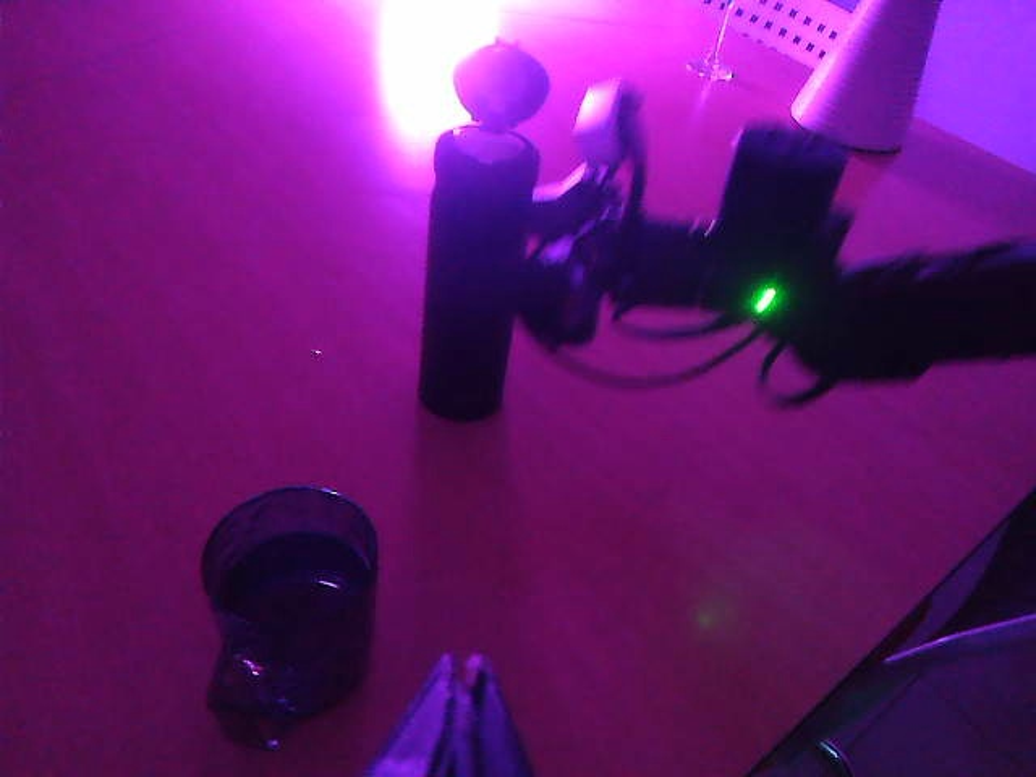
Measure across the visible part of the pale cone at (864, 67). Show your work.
True span: about 13.0 cm
Edges: (824, 57), (920, 81)
Apparent span = sqrt((920 - 824)^2 + (81 - 57)^2) = 99 px
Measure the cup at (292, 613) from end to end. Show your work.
True span: about 11.8 cm
Edges: (283, 488), (300, 720)
Apparent span = sqrt((300 - 283)^2 + (720 - 488)^2) = 233 px
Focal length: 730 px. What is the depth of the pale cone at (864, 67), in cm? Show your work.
Depth = focal length * true span / apparent span = 730 * 13.0 / 99 = 95.9 cm
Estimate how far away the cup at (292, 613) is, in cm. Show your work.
Depth = focal length * true span / apparent span = 730 * 11.8 / 233 = 37.0 cm
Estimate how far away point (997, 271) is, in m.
0.394
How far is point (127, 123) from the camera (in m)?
0.804
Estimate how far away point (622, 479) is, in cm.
53.4
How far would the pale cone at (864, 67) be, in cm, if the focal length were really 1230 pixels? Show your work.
Depth = focal length * true span / apparent span = 1230 * 13.0 / 99 = 161.5 cm
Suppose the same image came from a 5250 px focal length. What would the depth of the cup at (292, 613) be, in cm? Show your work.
Depth = focal length * true span / apparent span = 5250 * 11.8 / 233 = 265.9 cm
